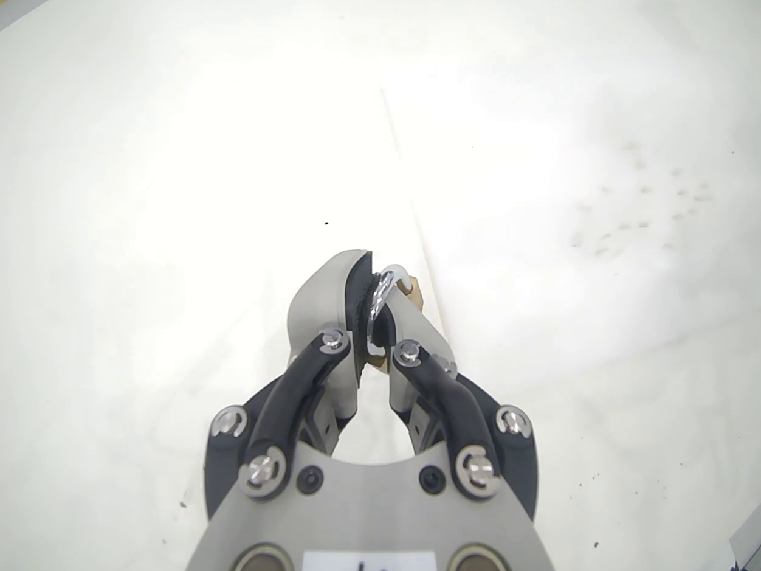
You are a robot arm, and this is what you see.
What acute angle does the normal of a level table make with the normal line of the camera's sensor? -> 5°
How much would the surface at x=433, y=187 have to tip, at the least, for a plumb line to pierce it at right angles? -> 0°
